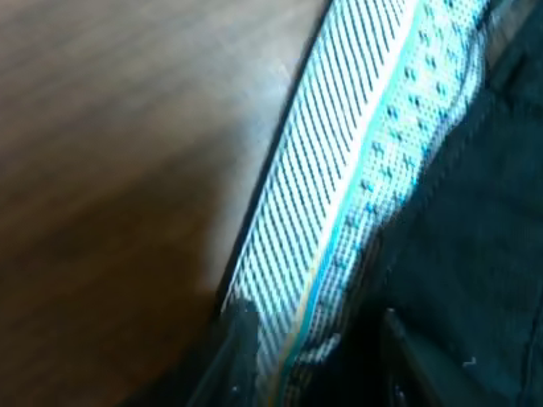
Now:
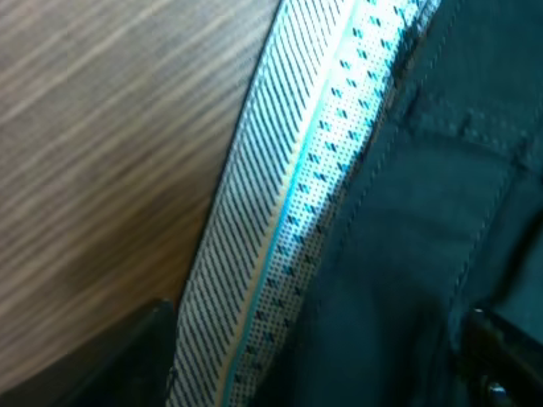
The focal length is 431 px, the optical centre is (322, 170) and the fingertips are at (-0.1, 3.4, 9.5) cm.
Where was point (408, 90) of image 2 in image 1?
[513, 55]
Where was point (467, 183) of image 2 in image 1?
out of view
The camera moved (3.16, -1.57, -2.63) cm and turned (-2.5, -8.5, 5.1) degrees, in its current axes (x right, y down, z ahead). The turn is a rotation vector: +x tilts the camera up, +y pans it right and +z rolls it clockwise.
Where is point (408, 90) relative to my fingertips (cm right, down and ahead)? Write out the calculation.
In image 1: (513, 55)
Lens distortion: small
Corrected for the turn = (513, 55) rotated by (2.5, 8.5, -5.1) degrees = (586, 3)
Parallax in x = 586 − 408 = 178 px
Pixels from centre = 586 − 322 = 264 px
Depth = (focal length × move right − pixels from centre × move ahead) ÷ parallax = (431 × 3.16 − 264 × (-2.63)) ÷ 178 = (1361.96 − (-694.32)) ÷ 178 = 2056.28 ÷ 178 = 11.6 cm
Right of the camera = (x − centre x) × depth ÷ focal length = (408 − 322) × 11.6 ÷ 431 = 2.3 cm
Down from the camera = (y − centre y) × depth ÷ focal length = (90 − 170) × 11.6 ÷ 431 = -2.2 cm
Offset = (right, down, depth) − fingertips = (2.3, -2.2, 11.6) − (-0.1, 3.4, 9.5) = (2.4, -5.6, 2.1) cm
Between the fingers? no
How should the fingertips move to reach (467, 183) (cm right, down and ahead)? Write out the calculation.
In image 1: out of view, so can't triangulate
Depth ≈ 12.7 cm
Right of the camera = (x − centre x) × depth ÷ focal length = (467 − 322) × 12.7 ÷ 431 = 4.3 cm
Down from the camera = (y − centre y) × depth ÷ focal length = (183 − 170) × 12.7 ÷ 431 = 0.4 cm
Offset = (right, down, depth) − fingertips = (4.3, 0.4, 12.7) − (-0.1, 3.4, 9.5) = (4.4, -3.0, 3.2) cm
Between the fingers? no
